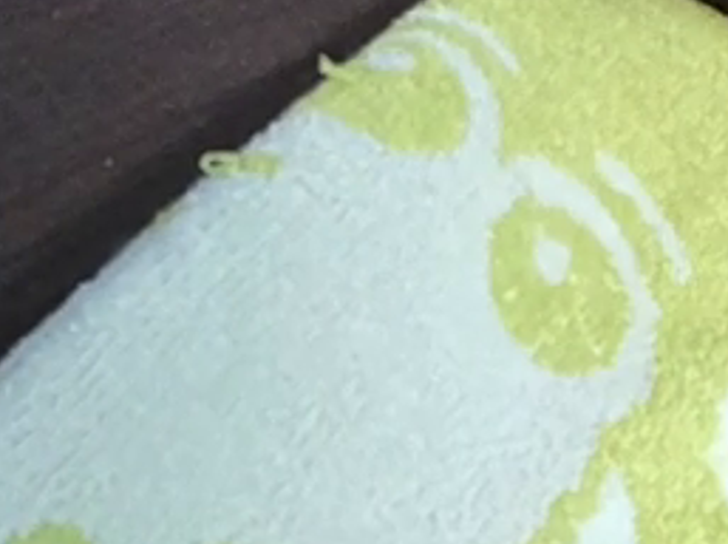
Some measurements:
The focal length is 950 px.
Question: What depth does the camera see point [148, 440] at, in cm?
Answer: 10.0 cm

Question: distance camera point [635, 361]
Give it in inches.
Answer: 5.0 in

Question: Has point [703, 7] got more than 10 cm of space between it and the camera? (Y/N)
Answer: Y

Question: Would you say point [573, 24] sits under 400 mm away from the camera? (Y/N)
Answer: Y

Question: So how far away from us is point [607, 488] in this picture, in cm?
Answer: 11.5 cm

